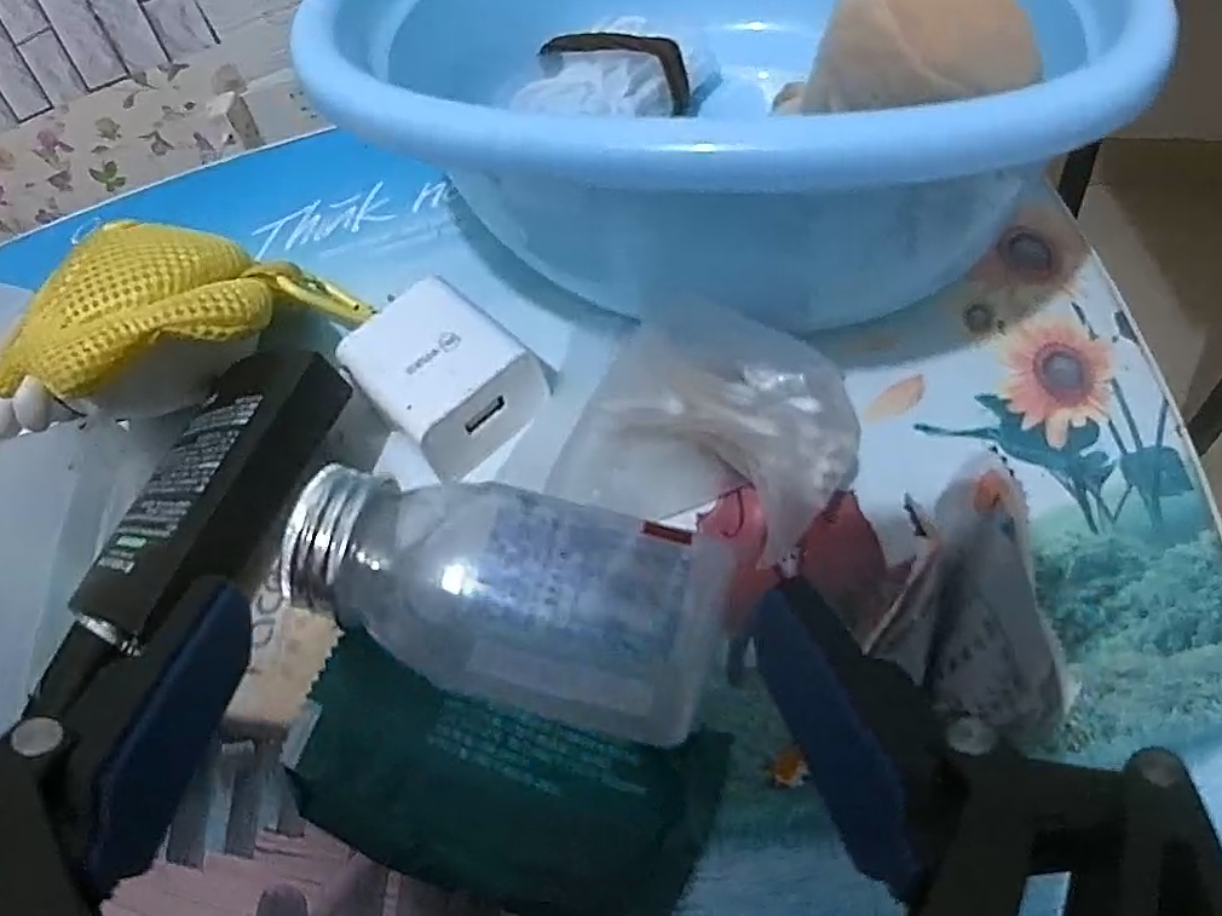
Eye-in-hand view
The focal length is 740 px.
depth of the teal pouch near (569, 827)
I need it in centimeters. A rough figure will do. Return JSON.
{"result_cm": 12}
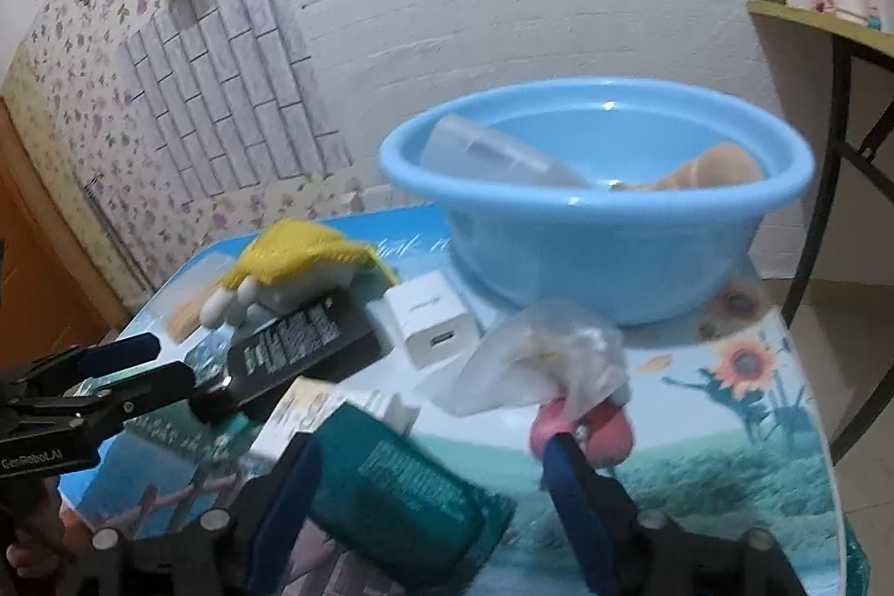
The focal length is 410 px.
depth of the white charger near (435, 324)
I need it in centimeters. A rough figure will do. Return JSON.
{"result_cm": 20}
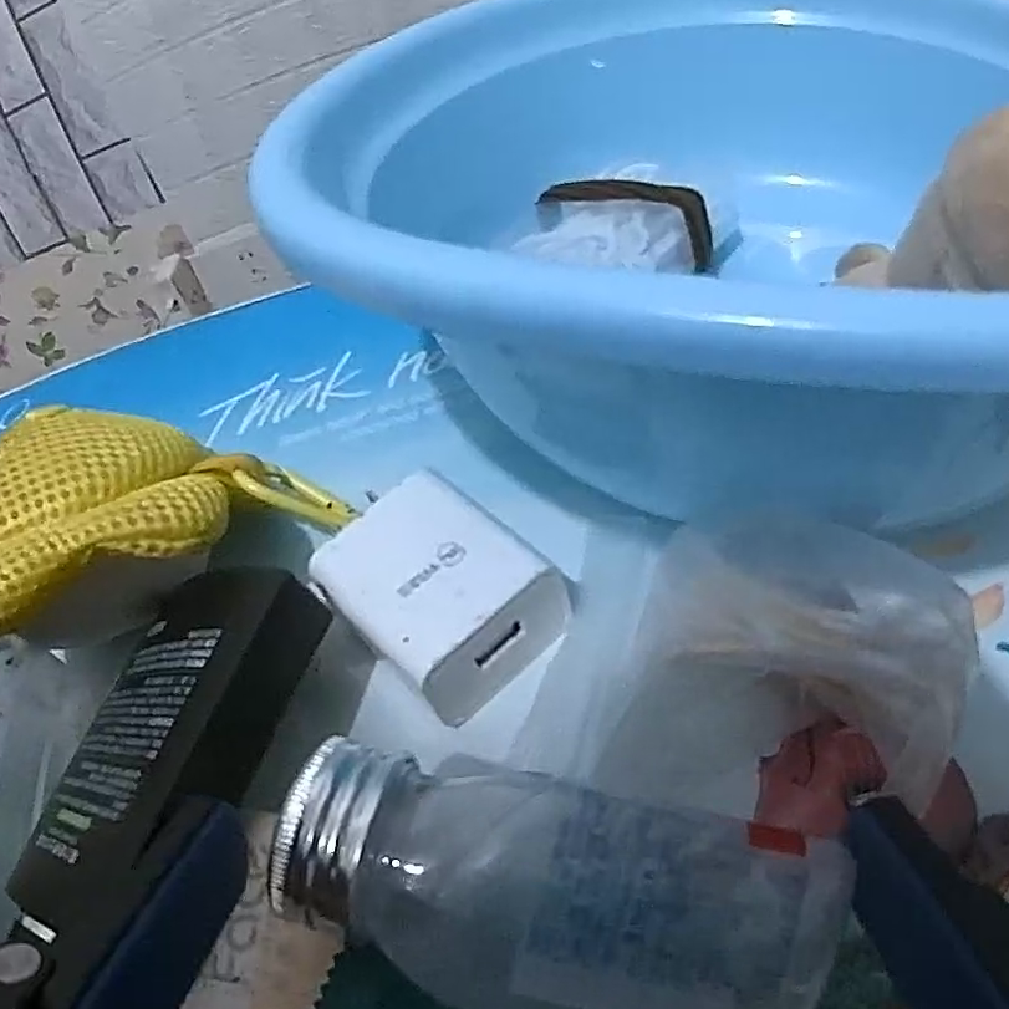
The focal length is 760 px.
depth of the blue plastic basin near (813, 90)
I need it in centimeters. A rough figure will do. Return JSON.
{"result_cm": 22}
